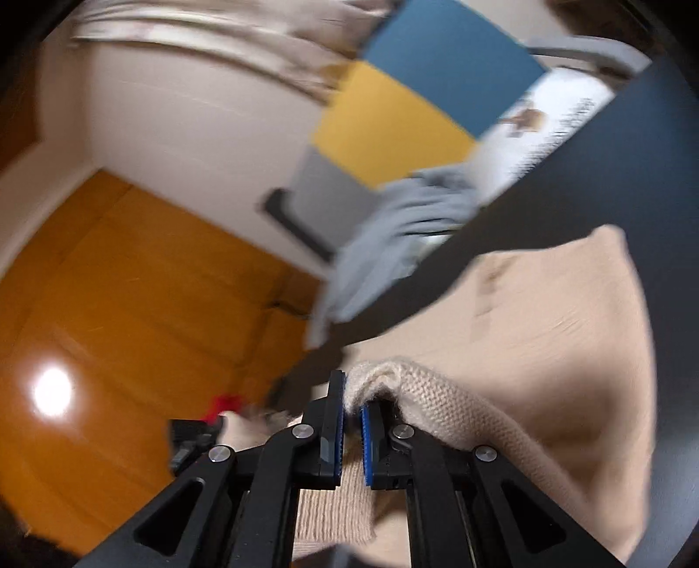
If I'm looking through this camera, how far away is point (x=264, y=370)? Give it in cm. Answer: Looks like 130.3 cm.
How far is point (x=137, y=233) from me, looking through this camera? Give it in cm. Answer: Close to 118.9 cm.
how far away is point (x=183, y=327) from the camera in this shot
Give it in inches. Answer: 46.2 in.
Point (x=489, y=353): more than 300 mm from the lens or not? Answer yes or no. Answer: No
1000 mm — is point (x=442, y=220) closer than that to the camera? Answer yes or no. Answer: Yes
